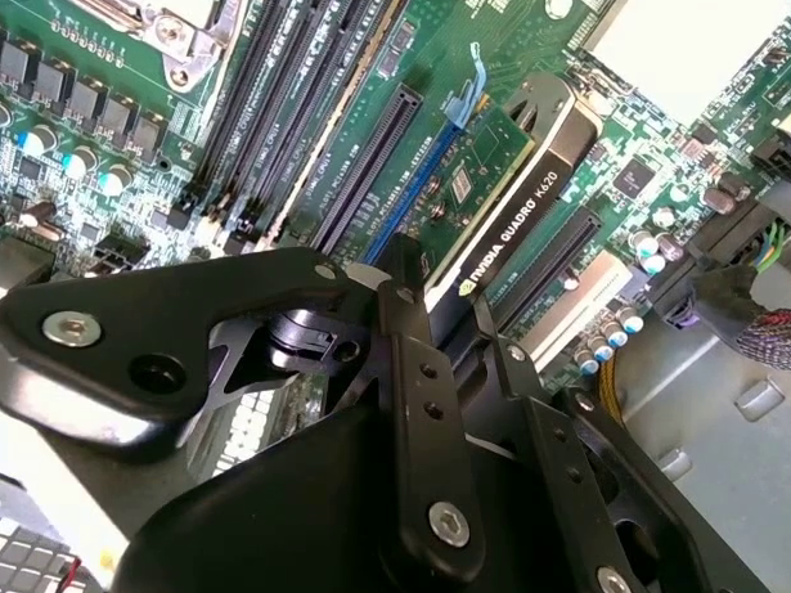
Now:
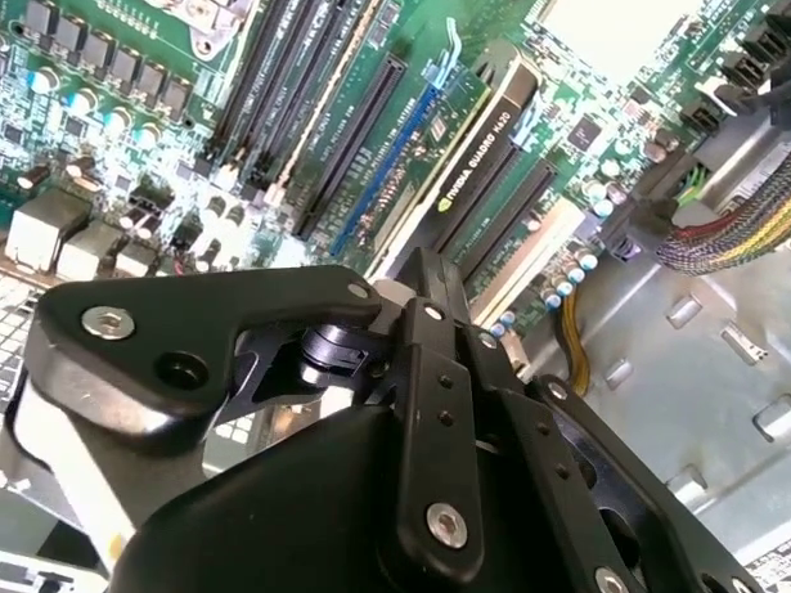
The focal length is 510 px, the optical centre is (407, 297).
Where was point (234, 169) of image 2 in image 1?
[216, 220]
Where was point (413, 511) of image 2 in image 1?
on the gripper
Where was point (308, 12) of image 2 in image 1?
[303, 35]
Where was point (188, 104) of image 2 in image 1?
[163, 143]
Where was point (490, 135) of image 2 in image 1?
[530, 201]
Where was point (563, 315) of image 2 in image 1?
[601, 382]
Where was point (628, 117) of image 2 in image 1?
[687, 159]
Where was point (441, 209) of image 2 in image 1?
[463, 292]
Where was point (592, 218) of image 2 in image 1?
[639, 274]
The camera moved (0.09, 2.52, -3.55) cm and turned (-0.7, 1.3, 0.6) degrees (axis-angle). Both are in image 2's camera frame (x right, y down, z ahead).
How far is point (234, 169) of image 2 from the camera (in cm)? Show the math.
Same point in image 1: (216, 220)
Lens distortion: small
Corrected for the turn = (216, 220) rotated by (0.7, -1.3, -0.6) degrees = (201, 215)
Disparity in y = 215 − 169 = 46 px
Pixels from centre = 215 − 297 = -82 px
Depth = (focal length × move down − pixels from centre × move ahead) ÷ disparity = (510 × 2.52 − (-82) × (-3.55)) ÷ 46 = (1285.2 − 291.1) ÷ 46 = 994.1 ÷ 46 = 21.6 cm
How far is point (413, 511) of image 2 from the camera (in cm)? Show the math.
Same point in image 1: it moves with the camera, so can't triangulate
Depth ≈ 6.2 cm
